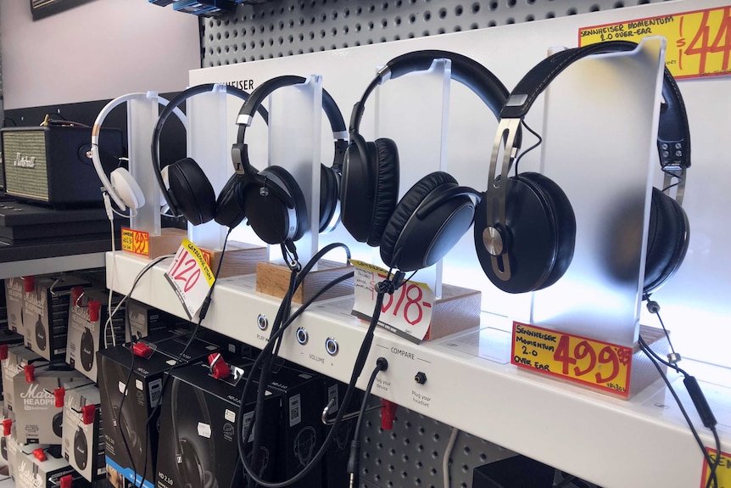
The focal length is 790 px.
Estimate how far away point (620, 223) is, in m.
0.62
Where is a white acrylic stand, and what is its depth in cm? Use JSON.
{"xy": [603, 187], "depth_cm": 63.0}
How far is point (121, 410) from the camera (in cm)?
106.3
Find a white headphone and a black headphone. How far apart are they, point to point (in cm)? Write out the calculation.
White headphone: at (122, 176), depth ≈ 107.3 cm
Black headphone: at (547, 210), depth ≈ 57.9 cm
Offset in the image plane ≈ 47.1 cm
Depth offset = 107.3 - 57.9 = 49.4 cm
Total distance = sqrt(offset in the image plane^2 + depth offset^2) = sqrt(47.1^2 + 49.4^2) = 68.3 cm
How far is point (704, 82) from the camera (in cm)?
72.3
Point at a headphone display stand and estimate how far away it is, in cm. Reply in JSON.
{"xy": [307, 173], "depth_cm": 85.3}
